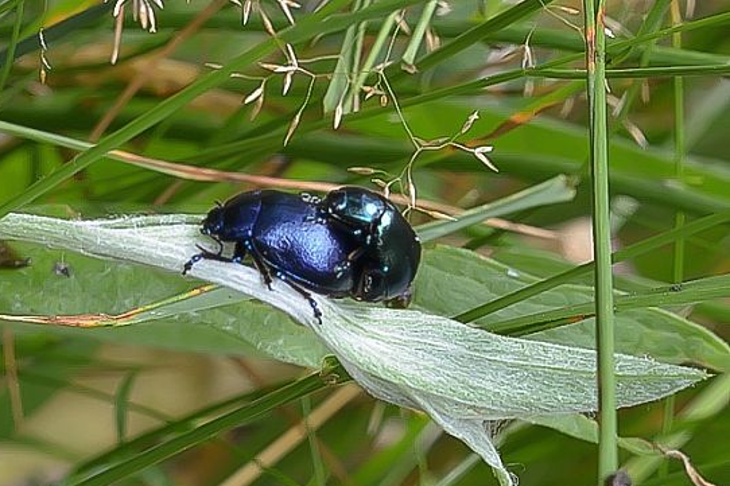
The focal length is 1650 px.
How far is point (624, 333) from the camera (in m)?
0.094
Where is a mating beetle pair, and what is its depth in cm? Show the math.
Pixel: (321, 241)
Edge pixels: (202, 222), (418, 260)
Size in pixels = √((418 − 202)² + (260 − 222)²) = 219 px
True size ≈ 1.2 cm
Depth = focal length × true size / size in pixels = 1650 × 1.2 / 219 = 9.0 cm
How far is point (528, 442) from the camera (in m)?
0.125
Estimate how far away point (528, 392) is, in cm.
7.7
